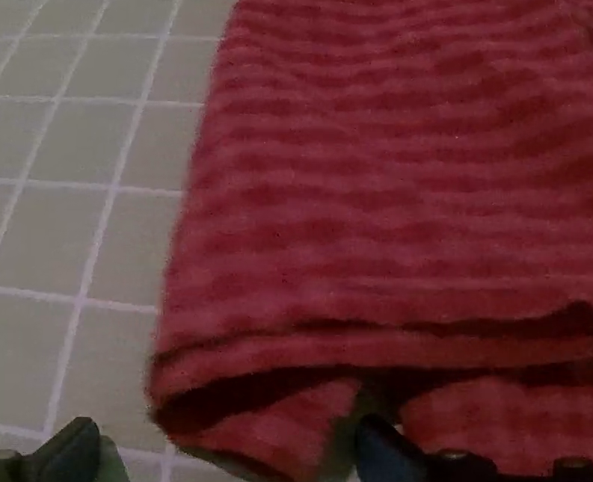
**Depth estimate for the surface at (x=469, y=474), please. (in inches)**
roughly 4 inches

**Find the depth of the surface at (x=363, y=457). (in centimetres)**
roughly 13 centimetres

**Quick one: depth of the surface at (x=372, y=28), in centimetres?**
roughly 24 centimetres

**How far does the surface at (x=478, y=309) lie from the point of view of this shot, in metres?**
roughly 0.14 metres

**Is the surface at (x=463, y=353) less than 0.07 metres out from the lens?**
no

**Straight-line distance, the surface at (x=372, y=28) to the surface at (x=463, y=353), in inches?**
roughly 6 inches

